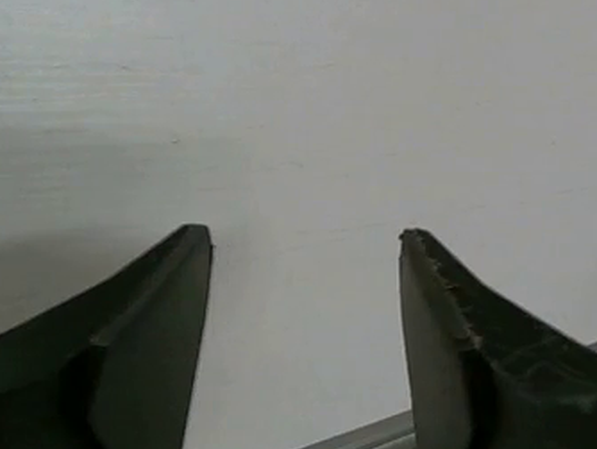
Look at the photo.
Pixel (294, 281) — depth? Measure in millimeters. 261
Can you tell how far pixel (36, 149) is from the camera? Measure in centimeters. 20
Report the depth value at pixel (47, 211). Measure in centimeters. 20
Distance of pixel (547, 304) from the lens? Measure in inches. 14
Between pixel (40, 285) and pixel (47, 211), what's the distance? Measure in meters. 0.02
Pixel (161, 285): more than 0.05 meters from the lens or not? yes
